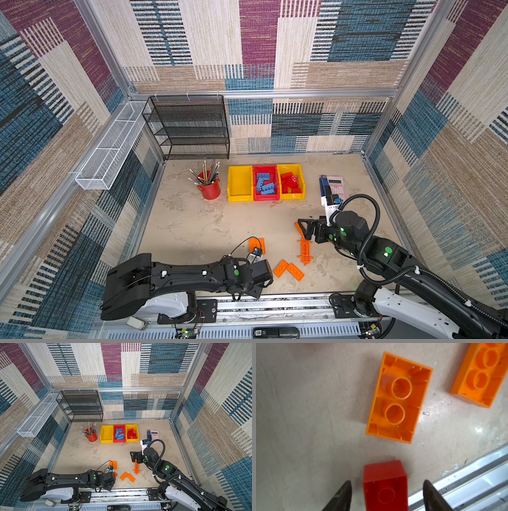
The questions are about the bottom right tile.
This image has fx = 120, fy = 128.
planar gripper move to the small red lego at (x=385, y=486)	left: 1 mm / up: 7 mm
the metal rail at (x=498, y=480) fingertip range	129 mm
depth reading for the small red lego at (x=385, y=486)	86 mm
